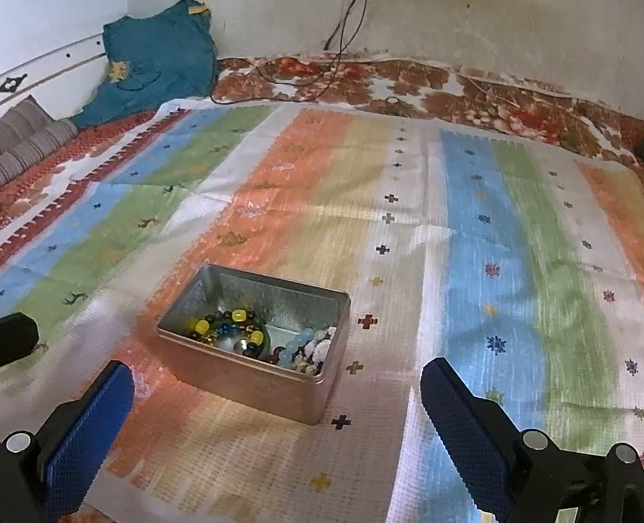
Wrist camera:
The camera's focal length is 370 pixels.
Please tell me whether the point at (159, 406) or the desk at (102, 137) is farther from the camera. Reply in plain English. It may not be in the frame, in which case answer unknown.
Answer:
unknown
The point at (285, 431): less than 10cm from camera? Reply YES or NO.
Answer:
NO
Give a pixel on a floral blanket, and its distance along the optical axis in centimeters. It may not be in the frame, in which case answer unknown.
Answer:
(404, 82), 91.3cm
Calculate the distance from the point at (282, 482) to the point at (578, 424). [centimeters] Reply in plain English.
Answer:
Straight line: 27.5cm.
